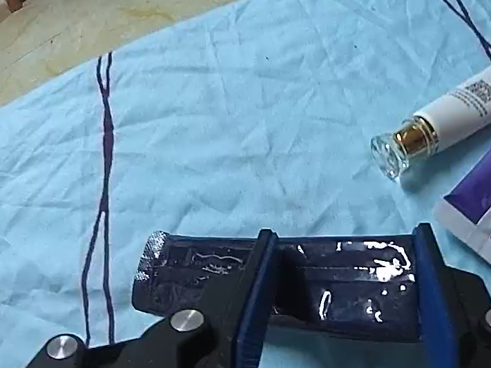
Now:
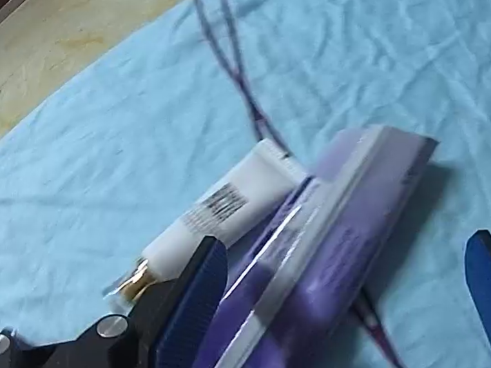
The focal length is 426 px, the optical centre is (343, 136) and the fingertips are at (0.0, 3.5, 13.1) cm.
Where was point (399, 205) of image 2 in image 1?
out of view
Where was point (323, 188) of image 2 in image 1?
out of view
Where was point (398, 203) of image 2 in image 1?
out of view
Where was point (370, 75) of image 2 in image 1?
out of view
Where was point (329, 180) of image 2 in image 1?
out of view
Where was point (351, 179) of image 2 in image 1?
out of view
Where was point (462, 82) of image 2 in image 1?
out of view
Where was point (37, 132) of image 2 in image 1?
[245, 18]
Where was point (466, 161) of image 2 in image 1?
out of view
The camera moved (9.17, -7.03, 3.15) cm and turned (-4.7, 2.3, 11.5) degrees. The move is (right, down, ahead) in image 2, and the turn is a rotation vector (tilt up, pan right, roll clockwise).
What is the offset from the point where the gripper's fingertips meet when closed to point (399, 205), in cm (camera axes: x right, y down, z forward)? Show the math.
Same point in image 1: out of view, so can't triangulate
Depth ≈ 13.8 cm
Right of the camera = (x − centre x) × depth ÷ focal length = (399 − 343) × 13.8 ÷ 426 = 1.8 cm
Down from the camera = (y − centre y) × depth ÷ focal length = (205 − 136) × 13.8 ÷ 426 = 2.2 cm
Offset = (right, down, depth) − fingertips = (1.8, 2.2, 13.8) − (0.0, 3.5, 13.1) = (1.8, -1.3, 0.7) cm
Would the fingertips close on that exact spot? maybe
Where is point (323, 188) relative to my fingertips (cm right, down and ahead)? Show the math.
Same point in image 1: out of view, so can't triangulate
Depth ≈ 13.9 cm
Right of the camera = (x − centre x) × depth ÷ focal length = (323 − 343) × 13.9 ÷ 426 = -0.7 cm
Down from the camera = (y − centre y) × depth ÷ focal length = (188 − 136) × 13.9 ÷ 426 = 1.7 cm
Offset = (right, down, depth) − fingertips = (-0.7, 1.7, 13.9) − (0.0, 3.5, 13.1) = (-0.7, -1.8, 0.8) cm
Would the fingertips close on that exact spot? maybe
